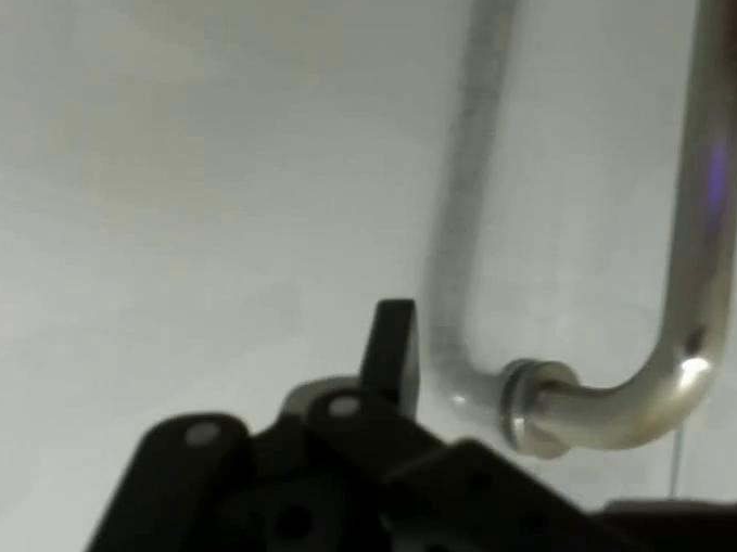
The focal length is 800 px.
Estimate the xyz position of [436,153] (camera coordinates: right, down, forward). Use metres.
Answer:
(0.027, -0.049, 0.314)

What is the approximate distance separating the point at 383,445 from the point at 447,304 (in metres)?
0.201

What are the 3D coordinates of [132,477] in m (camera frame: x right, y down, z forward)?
(-0.028, 0.025, 0.104)

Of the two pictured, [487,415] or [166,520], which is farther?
[487,415]

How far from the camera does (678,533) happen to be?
0.291ft

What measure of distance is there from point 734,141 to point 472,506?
175 millimetres

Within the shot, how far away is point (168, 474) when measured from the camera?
0.341ft

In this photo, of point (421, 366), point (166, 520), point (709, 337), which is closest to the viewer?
point (166, 520)

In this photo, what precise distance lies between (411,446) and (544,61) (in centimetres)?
26.5

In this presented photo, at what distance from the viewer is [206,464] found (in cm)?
10.5

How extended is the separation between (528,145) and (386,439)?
0.243 meters

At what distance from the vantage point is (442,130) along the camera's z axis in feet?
1.031

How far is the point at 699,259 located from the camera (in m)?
0.215

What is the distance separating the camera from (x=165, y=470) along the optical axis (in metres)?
0.104

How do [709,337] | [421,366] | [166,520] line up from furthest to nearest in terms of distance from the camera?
[421,366], [709,337], [166,520]

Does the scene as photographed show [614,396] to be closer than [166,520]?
No

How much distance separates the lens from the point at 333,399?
0.386 ft

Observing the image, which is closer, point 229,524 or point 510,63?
point 229,524

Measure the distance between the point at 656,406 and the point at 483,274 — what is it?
0.109 m

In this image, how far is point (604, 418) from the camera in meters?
0.228

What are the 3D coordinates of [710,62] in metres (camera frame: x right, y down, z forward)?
(0.102, -0.064, 0.225)

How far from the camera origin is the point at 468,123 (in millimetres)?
313

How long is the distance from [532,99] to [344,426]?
0.250 m
